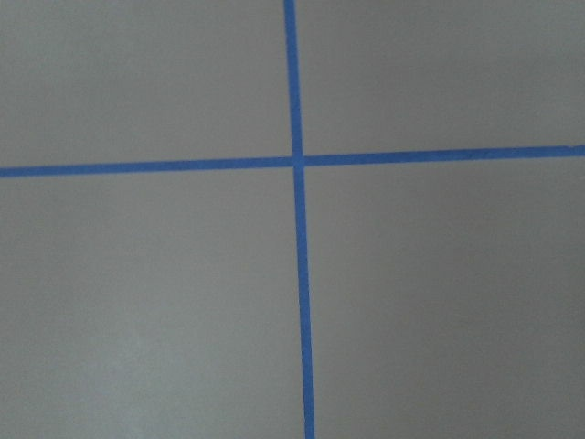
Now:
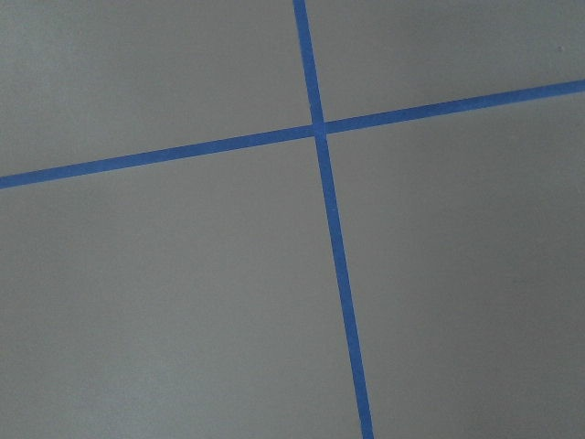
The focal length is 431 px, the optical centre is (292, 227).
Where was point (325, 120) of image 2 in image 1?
[304, 154]
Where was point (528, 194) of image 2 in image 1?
[480, 245]
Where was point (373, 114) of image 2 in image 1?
[349, 154]
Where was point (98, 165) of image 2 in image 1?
[102, 167]
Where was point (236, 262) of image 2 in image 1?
[212, 267]
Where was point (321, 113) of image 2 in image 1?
[301, 148]
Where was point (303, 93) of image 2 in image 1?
[288, 127]
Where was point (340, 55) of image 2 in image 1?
[326, 96]
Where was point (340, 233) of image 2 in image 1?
[306, 256]
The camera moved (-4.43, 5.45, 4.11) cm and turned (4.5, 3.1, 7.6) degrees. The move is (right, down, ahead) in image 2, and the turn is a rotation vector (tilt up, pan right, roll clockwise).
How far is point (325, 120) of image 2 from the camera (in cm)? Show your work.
In image 1: (304, 154)
Lens distortion: small
With the camera's turn undone = (304, 154) rotated by (-4.5, -3.1, -7.6) degrees = (273, 189)
Parallax in y = 189 - 120 = 69 px
Pixels from centre = 189 - 227 = -38 px
Depth = (focal length * move down - pixels from centre * move ahead) / parallax = (431 * 5.45 - (-38) * 4.11) / 69 = (2348.95 - (-156.18)) / 69 = 2505.13 / 69 = 36.3 cm
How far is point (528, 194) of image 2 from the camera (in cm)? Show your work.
In image 1: (480, 245)
Lens distortion: small
With the camera's turn undone = (480, 245) rotated by (-4.5, -3.1, -7.6) degrees = (457, 255)
Parallax in x = 457 - 528 = -71 px
Pixels from centre = 457 - 292 = 165 px
Depth = (focal length * move right - pixels from centre * move ahead) / parallax = (431 * (-4.43) - 165 * 4.11) / (-71) = (-1909.33 - 678.15) / (-71) = -2587.48 / (-71) = 36.4 cm
